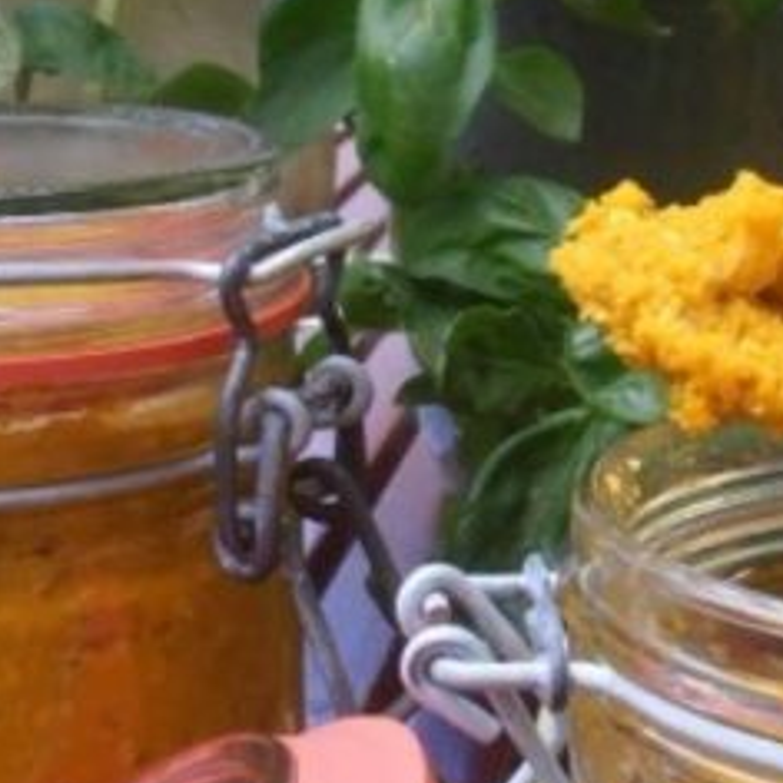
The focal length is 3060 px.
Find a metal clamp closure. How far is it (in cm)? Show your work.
Position in the image: (286, 432)
Edges: (283, 223), (340, 708)
Apparent size = √((340 − 283)² + (708 − 223)²) = 488 px
Real size ≈ 5.8 cm
Distance = focal length × real size / apparent size = 3060 × 5.8 / 488 = 36.4 cm
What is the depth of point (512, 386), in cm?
42.4
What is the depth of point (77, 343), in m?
0.354
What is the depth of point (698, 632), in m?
0.304
